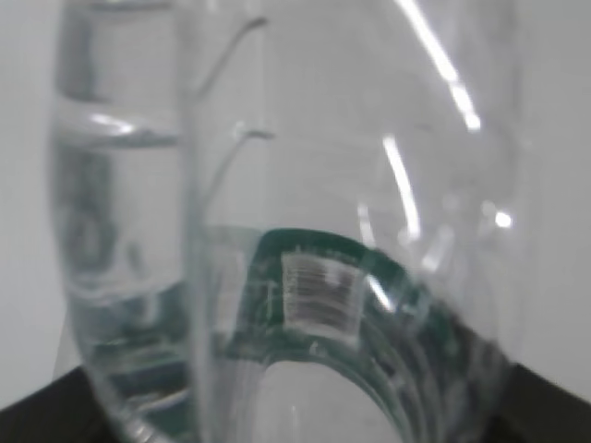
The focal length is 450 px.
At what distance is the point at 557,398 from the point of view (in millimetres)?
69

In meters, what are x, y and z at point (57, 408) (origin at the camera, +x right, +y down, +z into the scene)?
(-0.035, 0.030, 0.066)

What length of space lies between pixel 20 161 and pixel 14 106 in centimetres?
4.4

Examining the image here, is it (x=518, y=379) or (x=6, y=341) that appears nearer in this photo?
(x=518, y=379)

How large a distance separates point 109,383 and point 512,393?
64 millimetres

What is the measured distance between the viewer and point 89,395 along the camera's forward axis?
0.070 meters

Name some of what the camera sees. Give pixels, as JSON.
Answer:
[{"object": "bottle", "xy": [305, 138]}]

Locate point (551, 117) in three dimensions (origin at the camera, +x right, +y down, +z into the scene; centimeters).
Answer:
(18.7, -6.4, 33.7)

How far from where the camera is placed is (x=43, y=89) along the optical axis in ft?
1.323

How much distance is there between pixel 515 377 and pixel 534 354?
0.291 m

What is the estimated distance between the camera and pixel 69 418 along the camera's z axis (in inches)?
2.50

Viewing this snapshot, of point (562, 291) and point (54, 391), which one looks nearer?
point (54, 391)

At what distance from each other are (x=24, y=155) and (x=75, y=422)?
38.2cm

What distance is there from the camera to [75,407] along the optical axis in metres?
0.067

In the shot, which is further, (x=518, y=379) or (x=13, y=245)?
(x=13, y=245)

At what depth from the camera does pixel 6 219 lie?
35.9 cm

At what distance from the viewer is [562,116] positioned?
13.20 inches

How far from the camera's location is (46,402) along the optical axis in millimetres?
68
